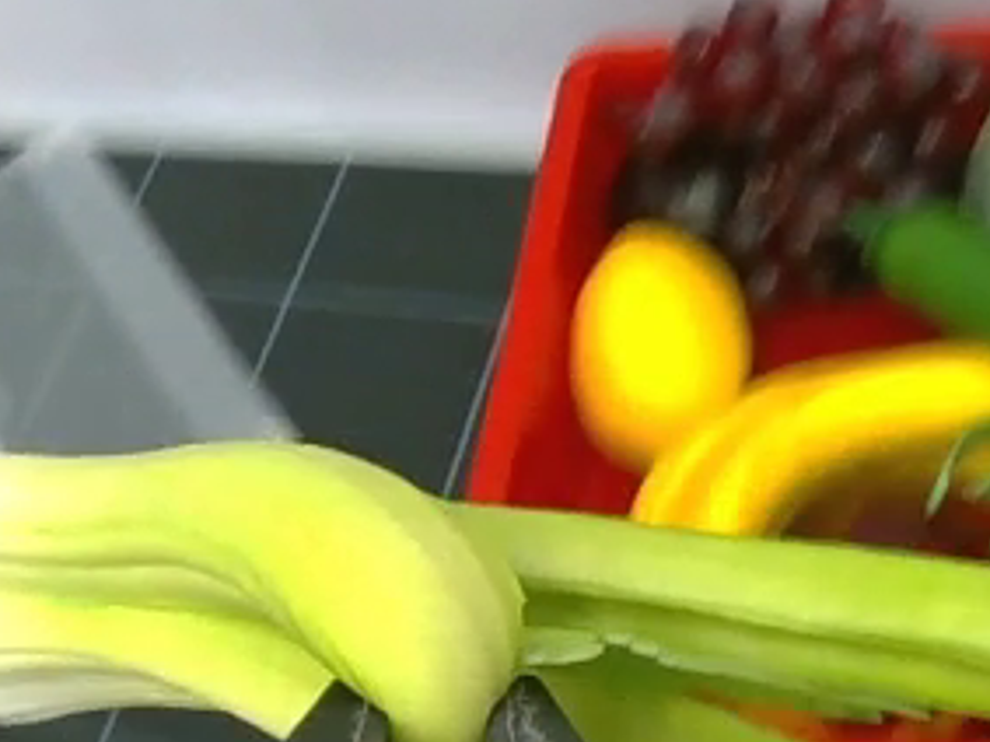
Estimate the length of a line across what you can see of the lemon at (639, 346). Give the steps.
Actual size: about 6.3 cm
Opposite edges: (571, 346), (750, 346)
Apparent size = 750 - 571 = 179 px
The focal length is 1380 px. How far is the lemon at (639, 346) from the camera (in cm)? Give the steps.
Distance = focal length * actual size / apparent size = 1380 * 6.3 / 179 = 48.6 cm
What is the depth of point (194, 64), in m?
0.657
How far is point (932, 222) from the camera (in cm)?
43.9
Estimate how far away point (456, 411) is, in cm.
56.3
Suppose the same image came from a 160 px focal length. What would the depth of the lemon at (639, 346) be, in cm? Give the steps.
Distance = focal length * actual size / apparent size = 160 * 6.3 / 179 = 5.6 cm
